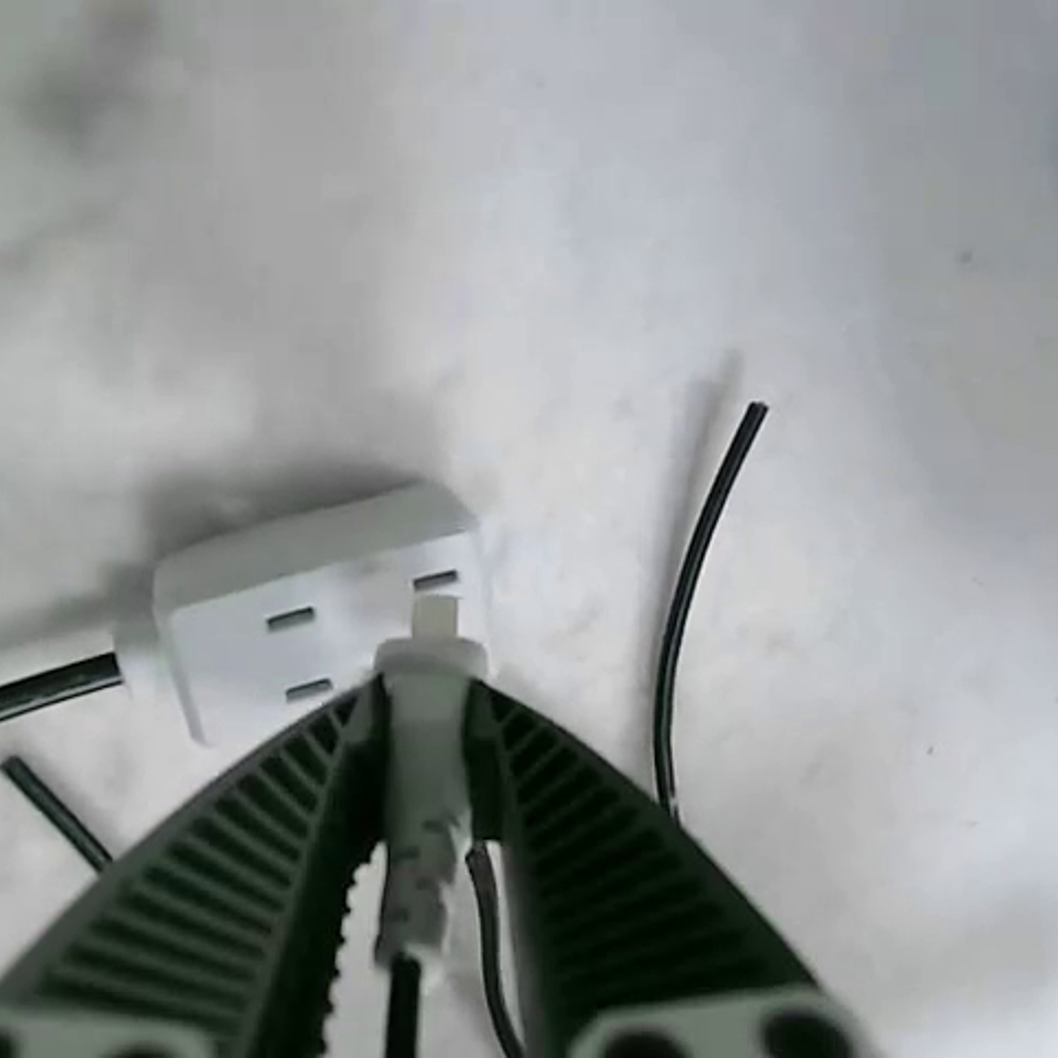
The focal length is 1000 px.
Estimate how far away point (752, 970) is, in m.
0.085
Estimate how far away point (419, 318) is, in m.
0.157
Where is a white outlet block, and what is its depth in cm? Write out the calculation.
Location: (272, 618)
Edges: (128, 687), (476, 542)
Size in the image = sqrt((476 - 128)^2 + (687 - 542)^2) = 377 px
Actual size ≈ 6.3 cm
Depth = focal length * actual size / size in the image = 1000 * 6.3 / 377 = 16.7 cm
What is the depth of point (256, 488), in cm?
16.2
